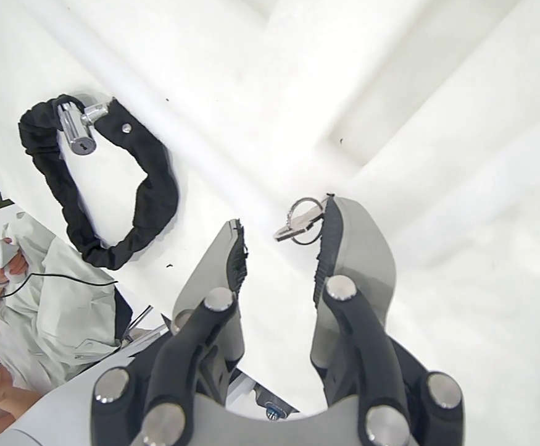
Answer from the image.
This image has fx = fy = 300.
Q1. How much distance lies between point (55, 132) and point (486, 139), point to point in metres? Number only.
A1. 0.378

Q2. Depth estimate for point (402, 381), please. I need it in metres. Number only.
A2. 0.065

Q3. what is the distance from camera to point (55, 132) minus the distance to point (486, 139)
I need it in metres. Number only.
A3. 0.214

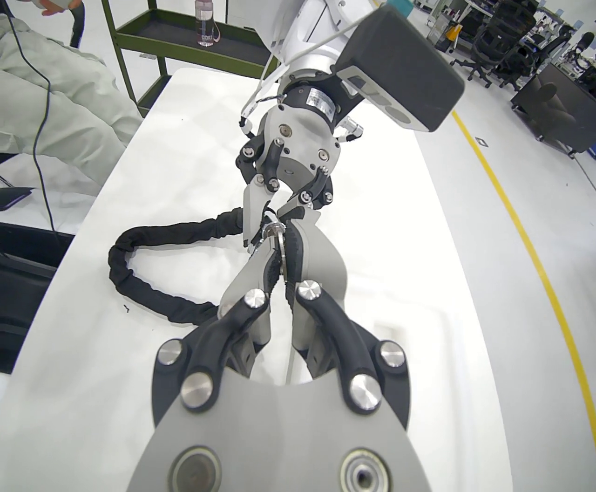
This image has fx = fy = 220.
Q4. How much distance lies between point (317, 77) and point (326, 56), point to point in metres? Number only.
A4. 0.038

Q5. Depth estimate for point (326, 56), please. I need it in metres. Number only.
A5. 0.212

